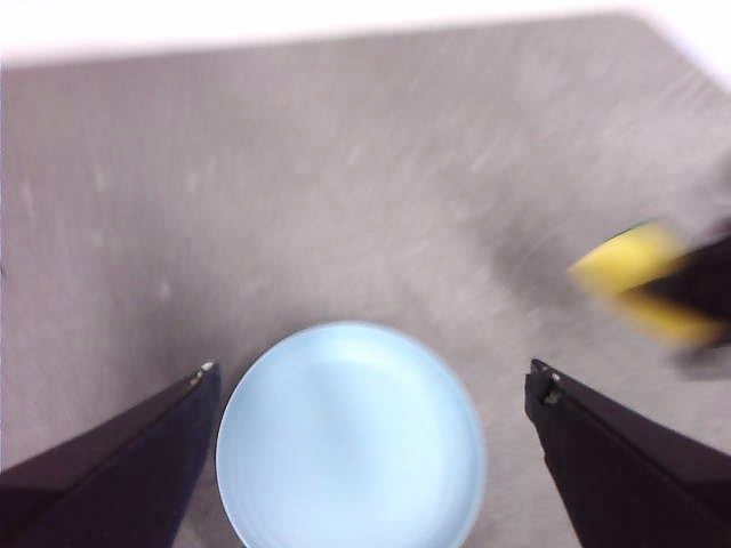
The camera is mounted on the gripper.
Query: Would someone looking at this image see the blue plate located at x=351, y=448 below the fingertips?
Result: Yes.
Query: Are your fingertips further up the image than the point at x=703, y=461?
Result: Yes.
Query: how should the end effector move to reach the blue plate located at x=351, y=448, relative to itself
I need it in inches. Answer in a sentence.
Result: For the jaws to reach the blue plate, they need to travel 0.7 in to the left, 8.0 in down and 8.9 in forward.
